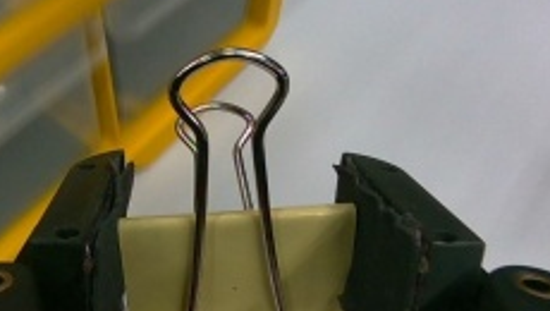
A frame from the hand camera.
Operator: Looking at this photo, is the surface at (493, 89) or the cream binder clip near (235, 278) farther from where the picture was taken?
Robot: surface at (493, 89)
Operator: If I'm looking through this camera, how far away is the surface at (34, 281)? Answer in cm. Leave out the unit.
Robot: 6.7
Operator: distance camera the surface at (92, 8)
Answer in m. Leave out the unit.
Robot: 0.180
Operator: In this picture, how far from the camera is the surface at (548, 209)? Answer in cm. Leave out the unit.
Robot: 29.9
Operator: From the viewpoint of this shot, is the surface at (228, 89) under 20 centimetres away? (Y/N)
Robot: N
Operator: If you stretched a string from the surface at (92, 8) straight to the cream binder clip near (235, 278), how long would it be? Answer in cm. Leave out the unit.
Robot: 12.8
